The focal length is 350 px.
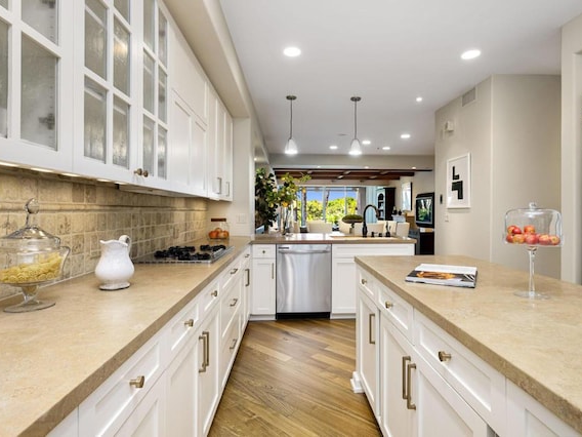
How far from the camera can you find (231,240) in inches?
140

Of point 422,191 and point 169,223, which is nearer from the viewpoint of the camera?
point 169,223

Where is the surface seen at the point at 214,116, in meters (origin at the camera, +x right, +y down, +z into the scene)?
(-0.67, -0.90, 3.10)

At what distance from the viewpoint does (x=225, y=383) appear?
2285 millimetres

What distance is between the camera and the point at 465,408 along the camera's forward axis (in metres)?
0.89

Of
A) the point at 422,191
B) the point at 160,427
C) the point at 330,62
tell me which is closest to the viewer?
the point at 160,427

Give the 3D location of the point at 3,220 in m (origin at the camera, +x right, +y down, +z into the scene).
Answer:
(-0.94, 0.01, 1.18)

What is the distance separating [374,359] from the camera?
186cm

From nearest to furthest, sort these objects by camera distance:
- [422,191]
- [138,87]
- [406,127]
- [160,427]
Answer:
[160,427]
[138,87]
[406,127]
[422,191]

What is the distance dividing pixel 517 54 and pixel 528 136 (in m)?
0.91

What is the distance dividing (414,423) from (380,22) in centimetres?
260

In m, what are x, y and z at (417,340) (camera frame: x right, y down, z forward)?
(0.45, 0.43, 1.23)

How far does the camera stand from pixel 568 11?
8.15ft

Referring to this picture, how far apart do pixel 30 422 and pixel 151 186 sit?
124 centimetres

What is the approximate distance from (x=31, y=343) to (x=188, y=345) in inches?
25.1

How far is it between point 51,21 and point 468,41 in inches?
119

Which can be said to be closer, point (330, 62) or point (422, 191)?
point (330, 62)

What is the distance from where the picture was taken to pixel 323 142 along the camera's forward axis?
23.1 ft

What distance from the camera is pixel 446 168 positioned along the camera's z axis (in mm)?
4630

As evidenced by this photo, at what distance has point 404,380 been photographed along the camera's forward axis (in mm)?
1338

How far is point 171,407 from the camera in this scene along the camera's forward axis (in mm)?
1163

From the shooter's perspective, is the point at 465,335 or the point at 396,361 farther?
the point at 396,361

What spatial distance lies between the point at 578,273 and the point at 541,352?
2.53 metres
